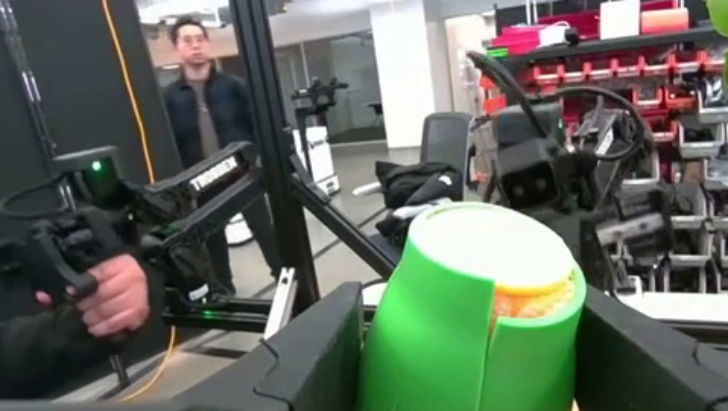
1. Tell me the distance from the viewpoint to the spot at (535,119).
40.8 cm
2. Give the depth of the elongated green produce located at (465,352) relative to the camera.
7.4 cm
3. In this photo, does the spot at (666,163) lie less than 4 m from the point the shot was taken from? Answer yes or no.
yes
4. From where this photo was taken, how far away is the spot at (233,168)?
85.0 cm
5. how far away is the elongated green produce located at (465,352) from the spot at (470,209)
3.1 cm
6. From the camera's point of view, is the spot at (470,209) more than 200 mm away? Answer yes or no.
no
